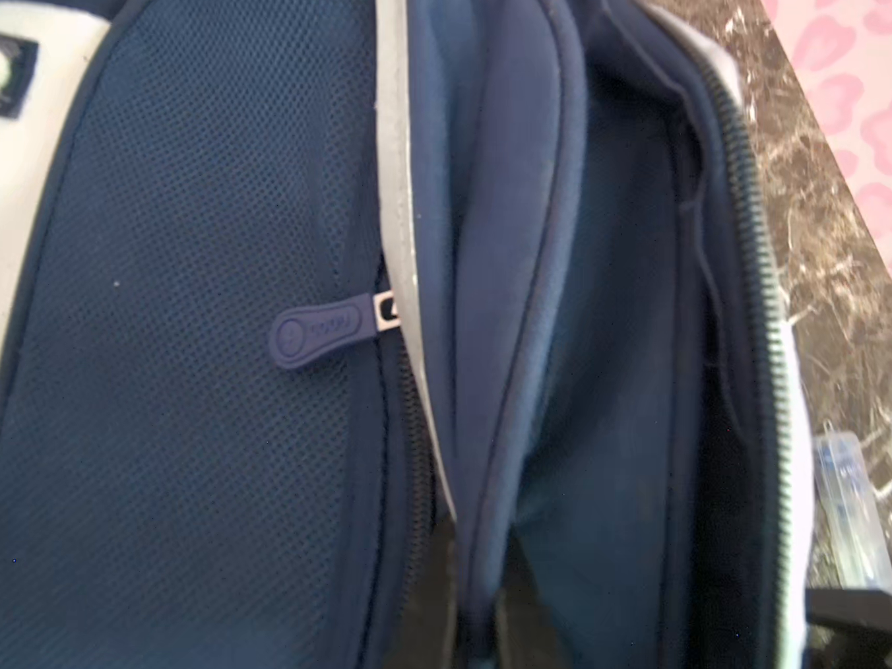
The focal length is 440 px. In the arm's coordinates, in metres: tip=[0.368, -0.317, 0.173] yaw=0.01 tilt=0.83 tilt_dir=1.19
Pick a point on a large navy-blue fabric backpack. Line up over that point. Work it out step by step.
Large navy-blue fabric backpack: at (389, 466)
Where the gripper would land: (359, 466)
Gap right in the picture ≈ -0.014 m (measured parallel to the ground, though from here the point appears right of the landing spot)
Gap up in the picture ≈ 0.011 m
Picture right, in the arm's axes = (cos(yaw), sin(yaw)) = (cos(0.01), sin(0.01)) = (1.000, 0.010)
Picture up, in the arm's axes = (-sin(yaw), cos(yaw)) = (-0.010, 1.000)
Move = gap right * picture right + gap up * picture up = -0.014 * (1.000, 0.010) + 0.011 * (-0.010, 1.000) = (-0.014, 0.011) m
Target = tip + move = (0.368, -0.317) + (-0.014, 0.011) = (0.354, -0.306) m
Length of the move = sqrt((-0.014)^2 + 0.011^2) = 0.018 m
Lined up before the move (within 0.02 m)? 0.018 < 0.02, so yes
